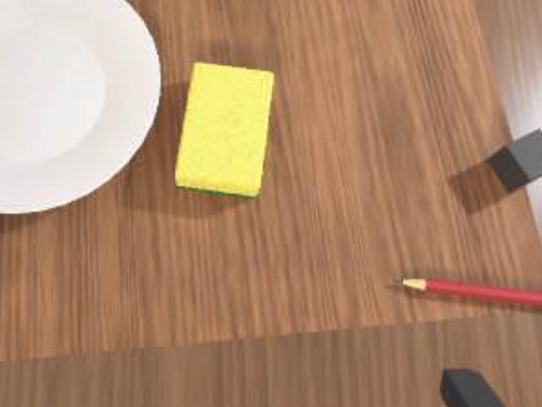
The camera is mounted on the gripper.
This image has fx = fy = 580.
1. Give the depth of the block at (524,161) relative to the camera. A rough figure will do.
41 cm
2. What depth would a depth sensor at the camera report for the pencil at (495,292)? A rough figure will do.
40 cm
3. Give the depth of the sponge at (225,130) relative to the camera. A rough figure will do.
39 cm
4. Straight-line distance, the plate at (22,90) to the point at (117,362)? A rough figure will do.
21 cm
